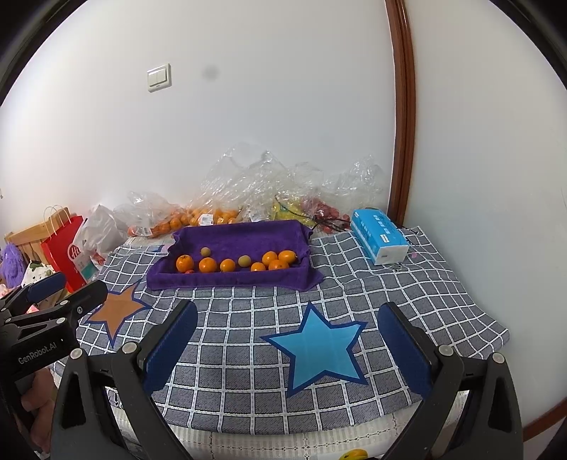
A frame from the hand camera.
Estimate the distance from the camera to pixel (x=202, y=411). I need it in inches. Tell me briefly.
The z-distance from the camera to pixel (x=202, y=411) is 8.4 in.

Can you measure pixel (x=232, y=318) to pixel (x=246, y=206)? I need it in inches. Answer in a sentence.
Taking depth into account, pixel (x=232, y=318) and pixel (x=246, y=206) are 14.3 in apart.

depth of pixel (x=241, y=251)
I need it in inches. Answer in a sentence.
The distance between the camera and pixel (x=241, y=251) comes out to 20.9 in.

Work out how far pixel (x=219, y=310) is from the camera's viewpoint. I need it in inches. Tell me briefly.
Measured from the camera, pixel (x=219, y=310) is 15.0 in away.

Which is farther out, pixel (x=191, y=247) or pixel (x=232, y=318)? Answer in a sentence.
Of pixel (x=191, y=247) and pixel (x=232, y=318), the more distant from the viewpoint is pixel (x=191, y=247).

